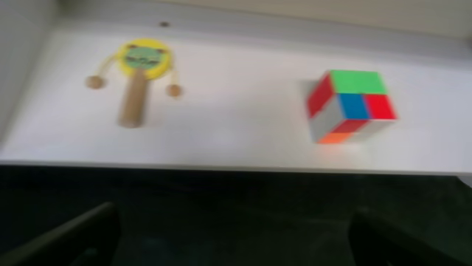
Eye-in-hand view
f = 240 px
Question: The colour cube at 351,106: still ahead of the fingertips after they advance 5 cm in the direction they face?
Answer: yep

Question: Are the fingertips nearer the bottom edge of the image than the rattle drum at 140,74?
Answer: yep

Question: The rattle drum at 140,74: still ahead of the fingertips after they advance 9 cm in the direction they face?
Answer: yep

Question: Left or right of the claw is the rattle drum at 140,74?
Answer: left

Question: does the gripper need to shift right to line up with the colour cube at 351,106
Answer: yep

